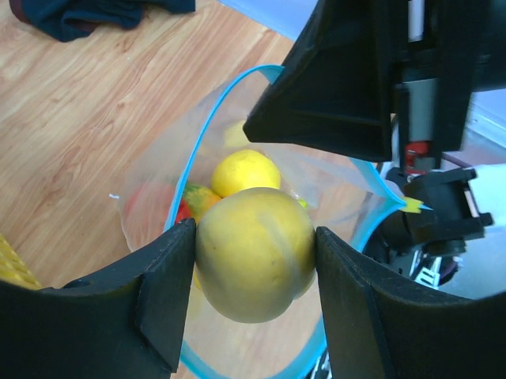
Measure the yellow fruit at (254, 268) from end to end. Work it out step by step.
Real span ≈ 5.9 cm
Edge pixels: (254, 188), (254, 322)
Apparent span = 322 − 188 = 134 px
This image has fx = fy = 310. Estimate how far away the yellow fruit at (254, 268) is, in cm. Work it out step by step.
Depth = focal length × real span / apparent span = 310 × 5.9 / 134 = 13.6 cm
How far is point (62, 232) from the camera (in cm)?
36.1
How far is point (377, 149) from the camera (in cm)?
14.0
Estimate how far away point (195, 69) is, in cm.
47.4
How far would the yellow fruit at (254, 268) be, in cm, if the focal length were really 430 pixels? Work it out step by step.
Depth = focal length × real span / apparent span = 430 × 5.9 / 134 = 18.9 cm
